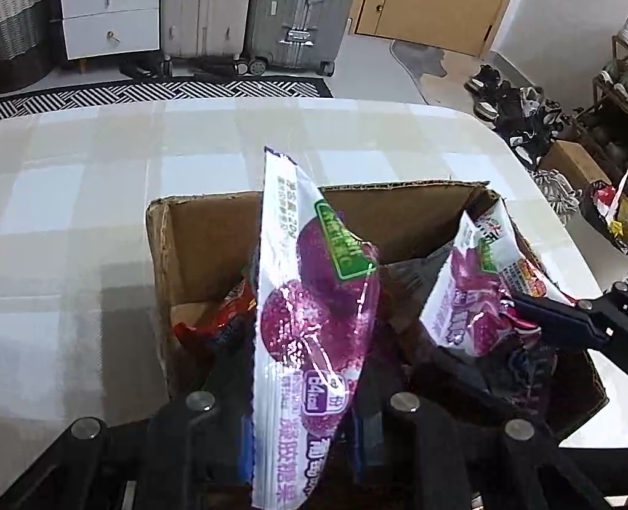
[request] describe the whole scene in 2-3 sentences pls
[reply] An open cardboard box holding packaged items sits on a table with a pale checked cloth, and purple and white packets are up close with black gripper parts around them. Behind the table are suitcases, a white drawer unit and a black and white patterned mat on the floor. Shoes are piled near a rack on the right, and there's a wooden door at the back.
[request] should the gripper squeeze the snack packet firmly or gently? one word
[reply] Gently
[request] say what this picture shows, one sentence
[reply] A wrist or gripper camera view of an open cardboard box on a checked tablecloth, with purple and white snack packets in front of and over it and black gripper parts at the bottom.
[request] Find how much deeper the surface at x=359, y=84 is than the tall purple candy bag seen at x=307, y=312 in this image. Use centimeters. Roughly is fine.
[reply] around 145 cm
